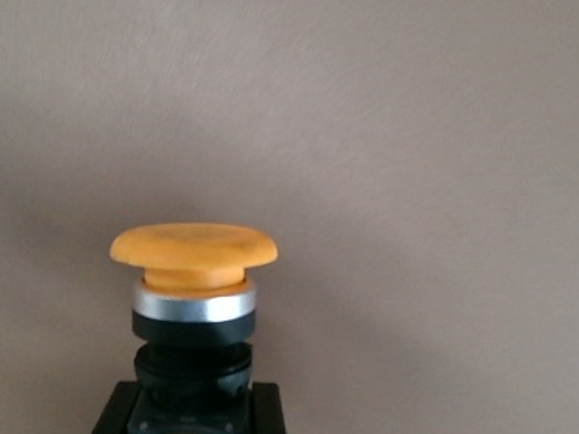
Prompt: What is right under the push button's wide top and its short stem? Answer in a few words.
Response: A silver ring

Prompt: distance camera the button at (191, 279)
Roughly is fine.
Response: Approximately 136 millimeters.

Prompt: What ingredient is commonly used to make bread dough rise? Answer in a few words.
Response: Yeast

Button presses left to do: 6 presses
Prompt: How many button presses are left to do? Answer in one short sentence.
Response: There are 6 presses left to do.

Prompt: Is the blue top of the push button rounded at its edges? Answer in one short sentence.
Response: The top of the push button has rounded edges, but it is orange-yellow, not blue.

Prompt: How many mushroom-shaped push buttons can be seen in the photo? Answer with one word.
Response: One

